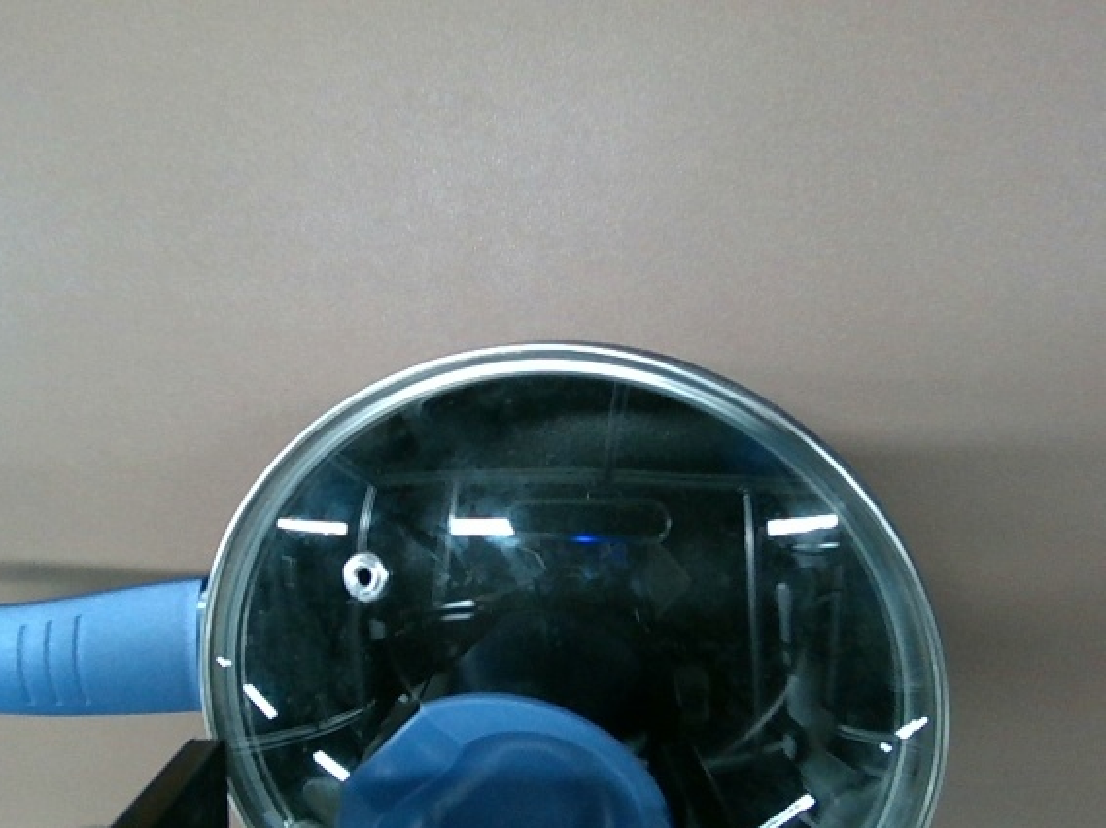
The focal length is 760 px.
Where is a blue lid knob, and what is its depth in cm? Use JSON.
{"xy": [516, 817], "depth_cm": 12.5}
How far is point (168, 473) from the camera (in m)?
0.276
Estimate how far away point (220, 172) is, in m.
0.250
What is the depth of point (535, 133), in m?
0.231
